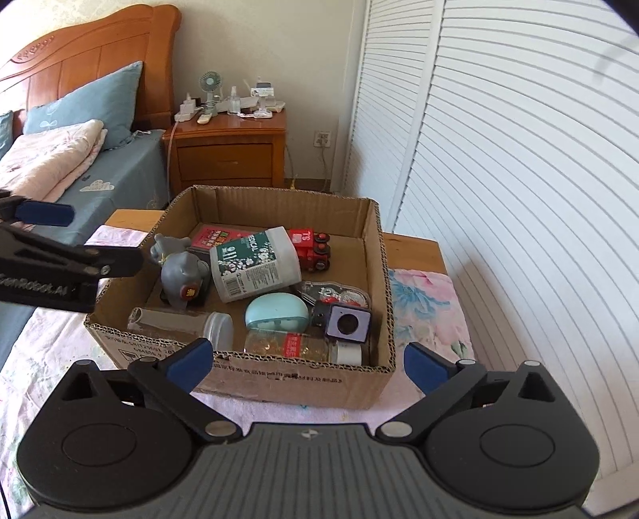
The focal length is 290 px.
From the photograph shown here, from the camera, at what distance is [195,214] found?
398 mm

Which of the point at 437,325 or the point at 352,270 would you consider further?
the point at 352,270

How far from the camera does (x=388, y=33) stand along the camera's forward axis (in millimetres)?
761

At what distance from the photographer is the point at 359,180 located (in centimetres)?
127.9

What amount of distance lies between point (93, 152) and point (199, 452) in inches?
45.78

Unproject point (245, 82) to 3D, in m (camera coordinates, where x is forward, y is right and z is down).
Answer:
(1.170, -0.302, -0.897)

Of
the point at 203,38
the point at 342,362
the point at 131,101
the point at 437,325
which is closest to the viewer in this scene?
the point at 342,362

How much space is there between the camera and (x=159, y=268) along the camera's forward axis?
12.56 inches

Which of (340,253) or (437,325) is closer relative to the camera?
(437,325)

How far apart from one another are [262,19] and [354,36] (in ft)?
1.383

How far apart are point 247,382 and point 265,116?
1.139 m

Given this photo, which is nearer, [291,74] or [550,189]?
[550,189]

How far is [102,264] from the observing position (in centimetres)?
12.9

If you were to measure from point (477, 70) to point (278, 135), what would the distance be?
0.771 metres

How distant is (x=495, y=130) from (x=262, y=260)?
1.359ft

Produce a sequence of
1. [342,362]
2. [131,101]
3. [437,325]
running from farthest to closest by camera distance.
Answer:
[131,101] → [437,325] → [342,362]

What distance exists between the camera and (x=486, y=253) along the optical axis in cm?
43.0

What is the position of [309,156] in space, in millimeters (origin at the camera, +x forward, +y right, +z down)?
(1492, 1, -617)

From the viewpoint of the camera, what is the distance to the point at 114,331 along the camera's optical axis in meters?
0.194

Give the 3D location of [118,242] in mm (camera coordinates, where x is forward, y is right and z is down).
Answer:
(390, -295, -48)

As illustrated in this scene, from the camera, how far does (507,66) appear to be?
29.6cm

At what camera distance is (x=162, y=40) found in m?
0.842

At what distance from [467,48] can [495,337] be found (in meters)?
0.524
